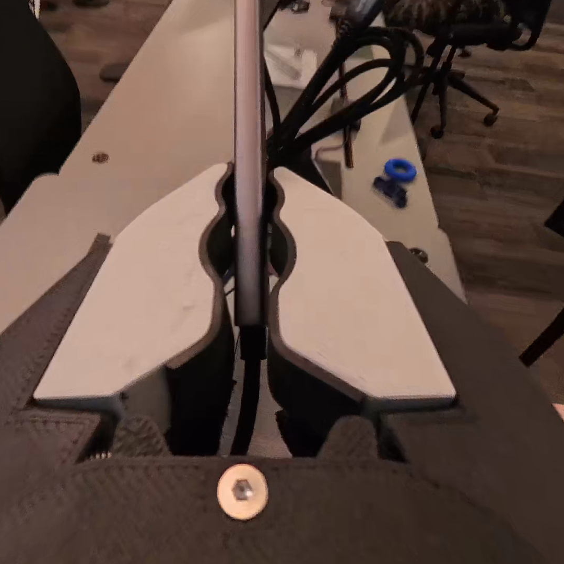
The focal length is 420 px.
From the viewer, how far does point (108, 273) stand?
0.085 meters

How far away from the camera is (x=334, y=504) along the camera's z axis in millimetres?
56

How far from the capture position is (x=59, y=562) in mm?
50

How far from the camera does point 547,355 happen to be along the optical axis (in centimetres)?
153.8

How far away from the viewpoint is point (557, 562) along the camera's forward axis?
57mm

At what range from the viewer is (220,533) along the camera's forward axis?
0.175 ft

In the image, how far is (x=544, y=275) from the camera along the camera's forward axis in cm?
171.8

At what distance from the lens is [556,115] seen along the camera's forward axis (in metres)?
2.411

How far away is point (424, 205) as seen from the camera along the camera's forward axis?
86.1cm
